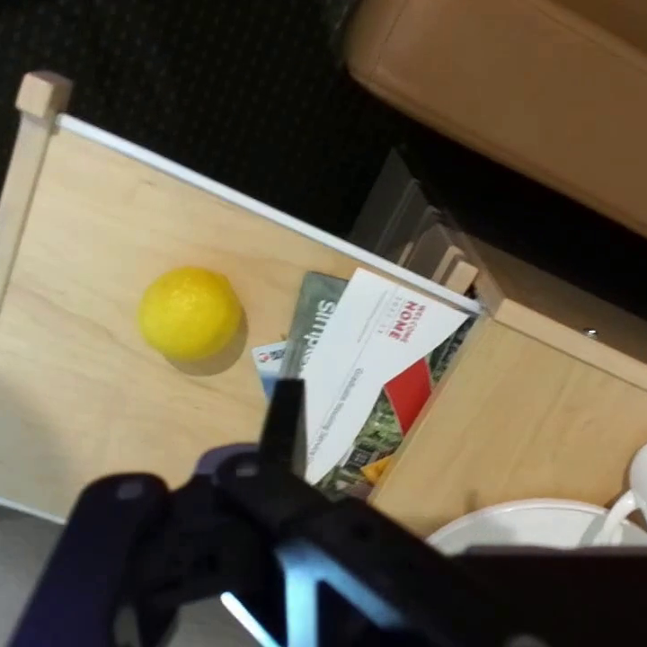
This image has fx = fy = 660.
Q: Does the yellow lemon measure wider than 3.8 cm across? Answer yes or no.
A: Yes
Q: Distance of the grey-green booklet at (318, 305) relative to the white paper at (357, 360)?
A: 5.7 cm
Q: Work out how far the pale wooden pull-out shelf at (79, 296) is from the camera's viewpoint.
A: 51.0 cm
